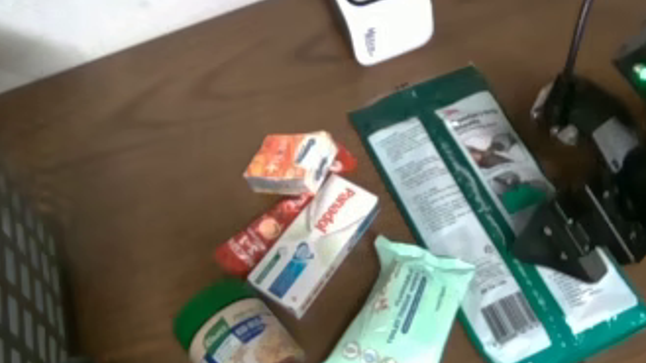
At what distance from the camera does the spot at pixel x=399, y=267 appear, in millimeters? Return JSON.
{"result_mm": 505}

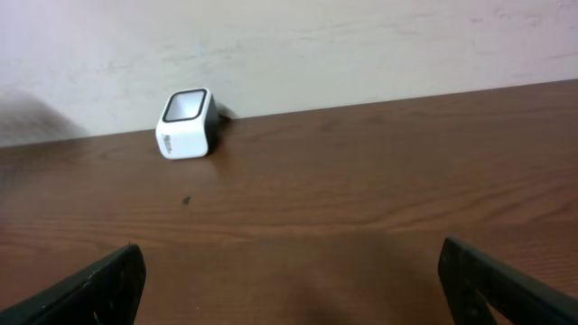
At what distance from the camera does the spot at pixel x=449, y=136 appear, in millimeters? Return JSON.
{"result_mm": 443}

